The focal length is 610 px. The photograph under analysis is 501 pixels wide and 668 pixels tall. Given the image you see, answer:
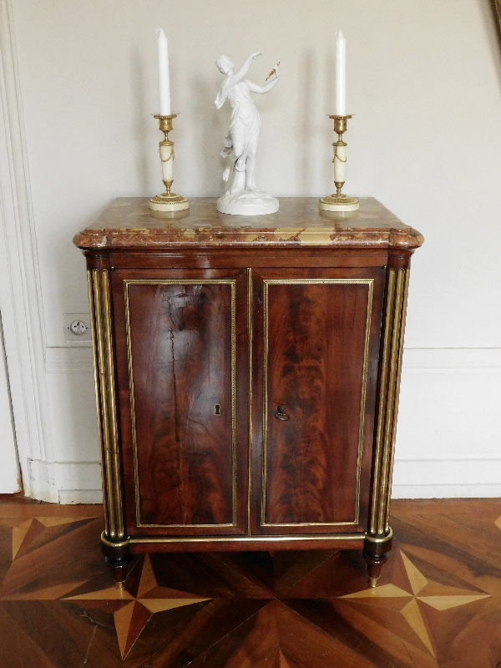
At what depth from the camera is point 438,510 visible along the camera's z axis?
210 centimetres

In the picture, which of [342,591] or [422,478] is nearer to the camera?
[342,591]

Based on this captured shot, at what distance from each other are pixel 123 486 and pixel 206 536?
0.88 feet

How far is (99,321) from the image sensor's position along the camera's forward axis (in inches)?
58.6

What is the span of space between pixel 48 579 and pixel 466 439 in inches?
56.0

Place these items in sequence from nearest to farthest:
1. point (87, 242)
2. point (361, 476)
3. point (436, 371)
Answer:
1. point (87, 242)
2. point (361, 476)
3. point (436, 371)

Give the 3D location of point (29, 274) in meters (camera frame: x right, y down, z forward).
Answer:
(-0.69, -0.19, 1.93)

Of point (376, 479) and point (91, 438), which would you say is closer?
point (376, 479)

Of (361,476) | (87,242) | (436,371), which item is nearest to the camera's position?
(87,242)

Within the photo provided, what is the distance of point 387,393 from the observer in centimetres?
157

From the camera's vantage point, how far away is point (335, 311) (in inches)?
59.0

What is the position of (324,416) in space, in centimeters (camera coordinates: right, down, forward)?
(19, 21, 159)

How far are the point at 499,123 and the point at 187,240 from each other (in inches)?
42.3

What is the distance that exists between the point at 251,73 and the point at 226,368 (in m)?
0.87

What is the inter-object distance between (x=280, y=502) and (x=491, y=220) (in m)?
1.09

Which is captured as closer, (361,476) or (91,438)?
(361,476)

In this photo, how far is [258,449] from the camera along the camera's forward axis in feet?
5.30

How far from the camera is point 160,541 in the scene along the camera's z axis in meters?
1.69

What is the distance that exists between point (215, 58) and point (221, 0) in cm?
15

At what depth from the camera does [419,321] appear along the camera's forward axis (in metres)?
2.02

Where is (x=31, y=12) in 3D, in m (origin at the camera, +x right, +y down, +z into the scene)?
(-0.61, -0.90, 1.72)

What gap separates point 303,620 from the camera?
164 cm

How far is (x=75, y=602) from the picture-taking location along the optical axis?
5.57ft
